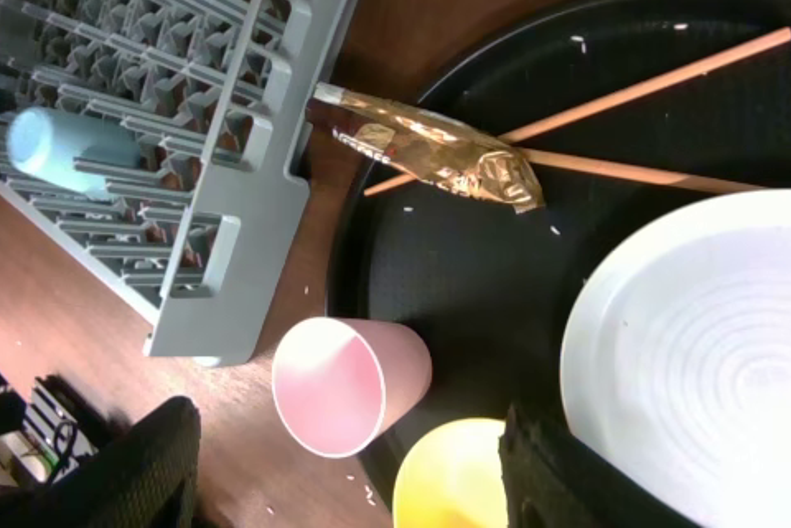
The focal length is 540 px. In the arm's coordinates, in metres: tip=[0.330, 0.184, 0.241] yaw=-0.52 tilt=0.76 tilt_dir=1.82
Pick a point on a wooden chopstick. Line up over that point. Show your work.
Wooden chopstick: pixel (781, 35)
Where the gripper would land: (582, 328)
Gap right in the image: about 0.091 m
Gap up in the image: about 0.142 m
Image right, in the arm's axes = (cos(yaw), sin(yaw)) = (cos(-0.52), sin(-0.52)) = (0.868, -0.497)
Image up, in the arm's axes = (-sin(yaw), cos(yaw)) = (0.497, 0.868)
Move = gap right * image right + gap up * image up = 0.091 * (0.868, -0.497) + 0.142 * (0.497, 0.868) = (0.150, 0.078) m
Goal = tip + move = (0.330, 0.184) + (0.150, 0.078) = (0.480, 0.262) m
Length of the move = sqrt(0.150^2 + 0.078^2) = 0.169 m
Lined up before moving (within 0.02 m)? 0.169 >= 0.02, so no
